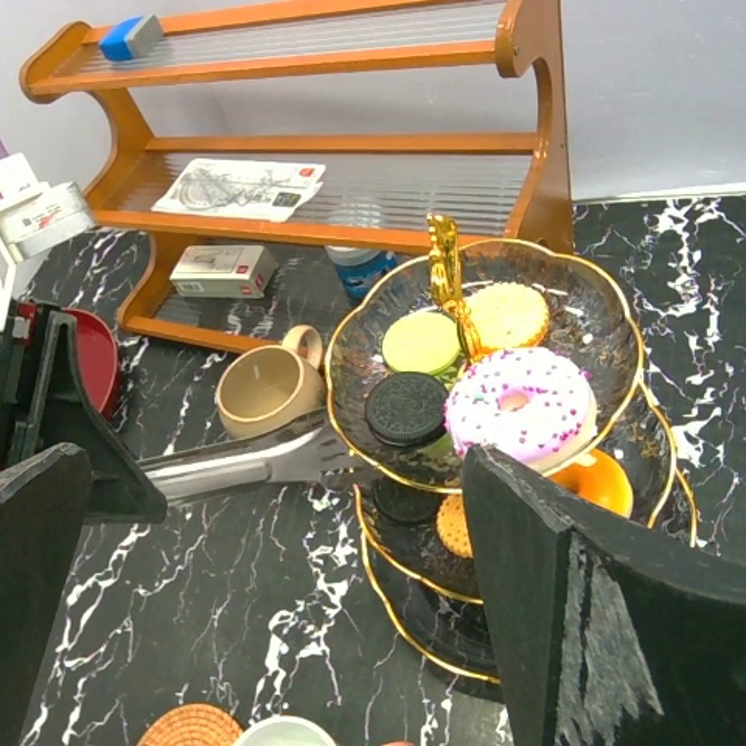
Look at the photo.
Suppose a toy car drives from the pink donut straight to the photo's right side. Does it have to cross the middle of the photo?
(a) no (b) yes
a
If this photo were flipped horizontally, left to right, would the pink donut be on the right or left side of the cookie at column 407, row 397?
(a) right (b) left
b
Relative to the cookie, is a rightward gripper move in the camera view a move toward or away from it?
(a) toward (b) away from
a
